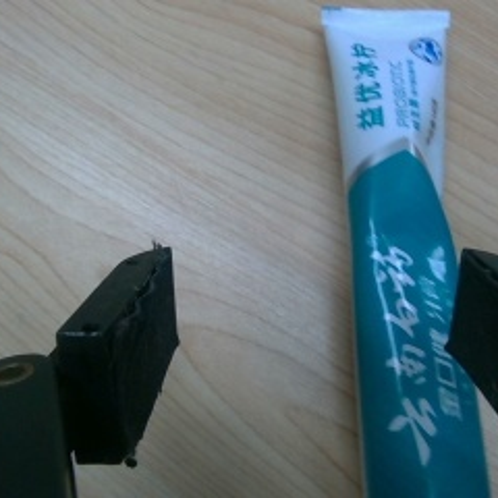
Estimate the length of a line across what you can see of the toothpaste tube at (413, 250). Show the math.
Real size ≈ 2.9 cm
Edge pixels: (354, 255), (453, 247)
Apparent size = sqrt((453 - 354)^2 + (255 - 247)^2) = 99 px
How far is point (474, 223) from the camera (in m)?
0.152
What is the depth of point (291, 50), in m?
0.168
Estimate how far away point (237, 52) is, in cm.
16.6
